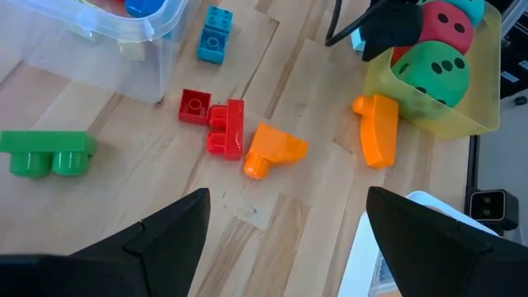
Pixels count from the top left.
Operator: Seen from the camera, is the motion right or left when the hand shifts sideways from where the orange block near (376, 107) is to where the red block near (226, 115) is?
Robot: Left.
Operator: If a scanner bar swept this photo starting at its right side, which would it pass over later, the green block near (39, 148) or the orange block near (376, 107)?
Robot: The green block.
Operator: Rotate the picture 270 degrees clockwise. Does the green block near (39, 148) end up above or below the red block near (226, 115)?
Robot: Below.
